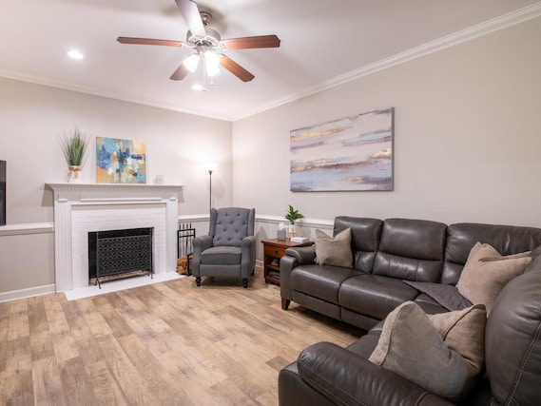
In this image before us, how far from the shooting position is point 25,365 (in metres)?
1.98

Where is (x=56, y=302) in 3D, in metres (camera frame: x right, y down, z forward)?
(-2.50, 1.16, 3.11)

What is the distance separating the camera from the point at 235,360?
2118 millimetres

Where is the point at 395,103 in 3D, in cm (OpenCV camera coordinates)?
(136, -110, 311)

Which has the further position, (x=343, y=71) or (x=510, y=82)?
(x=343, y=71)

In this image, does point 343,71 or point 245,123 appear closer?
point 343,71

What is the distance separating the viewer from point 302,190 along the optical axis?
4.02 meters

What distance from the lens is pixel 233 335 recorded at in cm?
249

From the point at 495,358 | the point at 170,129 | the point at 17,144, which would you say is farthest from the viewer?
the point at 170,129

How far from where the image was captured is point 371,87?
3282 millimetres

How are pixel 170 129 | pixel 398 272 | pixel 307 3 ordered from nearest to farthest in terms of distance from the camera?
pixel 307 3
pixel 398 272
pixel 170 129

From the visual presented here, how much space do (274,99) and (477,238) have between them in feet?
10.3

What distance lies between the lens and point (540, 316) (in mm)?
738

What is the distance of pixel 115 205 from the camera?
12.7 ft

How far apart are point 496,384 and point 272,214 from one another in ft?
12.5

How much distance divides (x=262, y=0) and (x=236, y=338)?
2758 millimetres

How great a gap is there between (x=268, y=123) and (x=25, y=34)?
3.07 m

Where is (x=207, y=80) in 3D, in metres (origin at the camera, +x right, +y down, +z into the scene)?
(-0.81, -1.57, 3.51)

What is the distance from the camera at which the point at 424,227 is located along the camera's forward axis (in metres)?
2.63

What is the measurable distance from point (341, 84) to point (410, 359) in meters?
3.31

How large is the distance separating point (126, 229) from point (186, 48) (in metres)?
2.63

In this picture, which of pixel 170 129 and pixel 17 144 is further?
pixel 170 129

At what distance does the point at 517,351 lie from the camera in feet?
2.52
